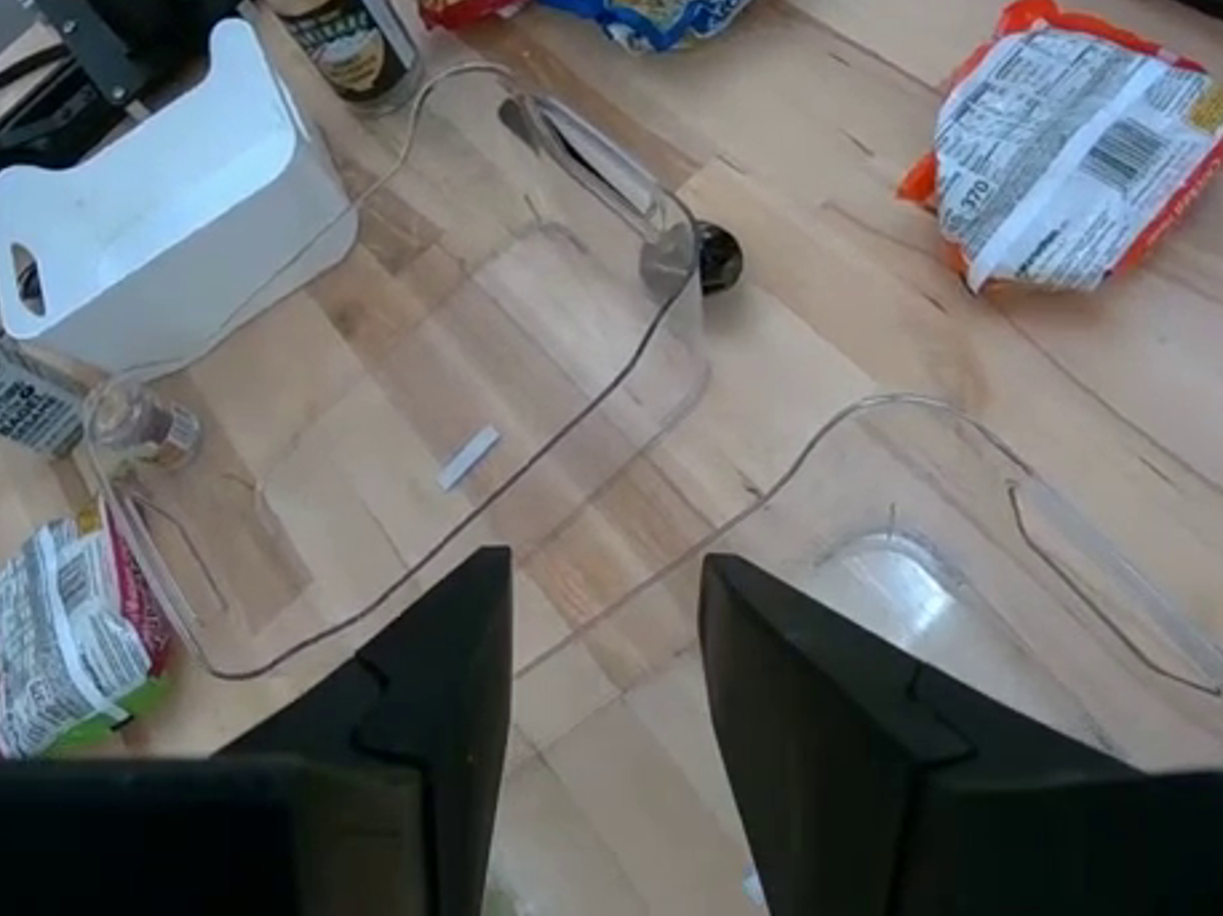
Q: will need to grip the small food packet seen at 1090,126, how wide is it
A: Approximately 0.109 meters
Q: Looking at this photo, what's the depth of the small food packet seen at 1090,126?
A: Approximately 0.353 meters
